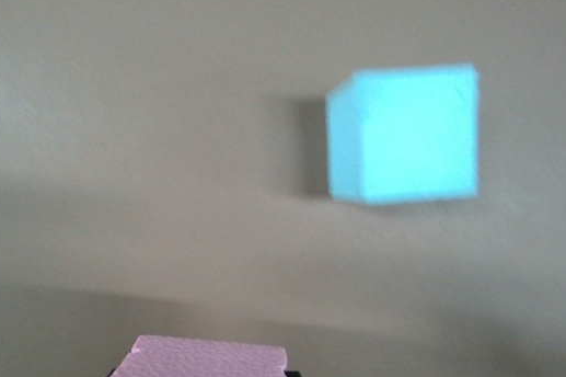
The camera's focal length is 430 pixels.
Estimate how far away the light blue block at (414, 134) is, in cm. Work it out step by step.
Actual span ≈ 7.9 cm
Edge pixels: (327, 137), (478, 132)
Apparent span = √((478 - 327)² + (137 - 132)²) = 151 px
Depth = focal length · actual span / apparent span = 430 · 7.9 / 151 = 22.5 cm
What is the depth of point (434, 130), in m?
0.209
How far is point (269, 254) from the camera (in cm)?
27.0
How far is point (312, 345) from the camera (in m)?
0.279
